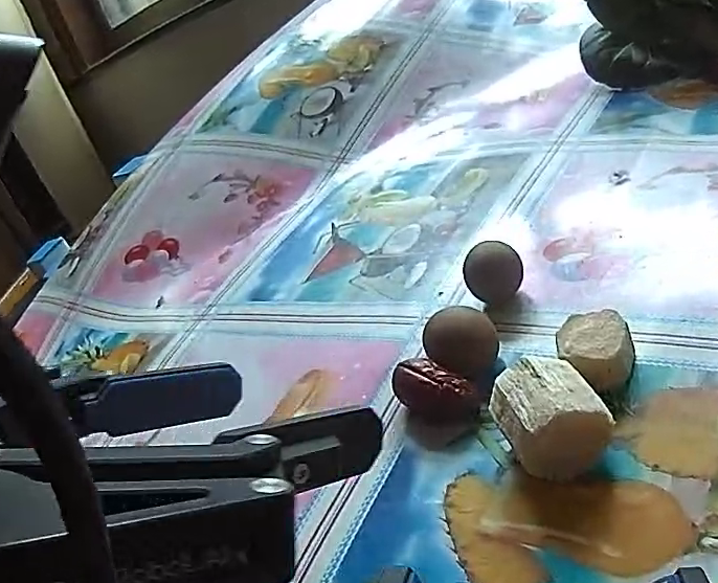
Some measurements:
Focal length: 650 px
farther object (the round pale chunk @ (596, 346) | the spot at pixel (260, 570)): The round pale chunk @ (596, 346).
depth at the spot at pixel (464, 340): 206 millimeters.
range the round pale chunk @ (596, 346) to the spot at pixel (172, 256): 307 millimeters.
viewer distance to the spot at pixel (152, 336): 353 millimeters.
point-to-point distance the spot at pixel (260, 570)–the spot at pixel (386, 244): 219 millimeters.
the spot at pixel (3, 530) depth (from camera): 84 millimeters.
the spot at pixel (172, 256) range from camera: 416 millimeters.
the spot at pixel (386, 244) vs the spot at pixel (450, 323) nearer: The spot at pixel (450, 323).
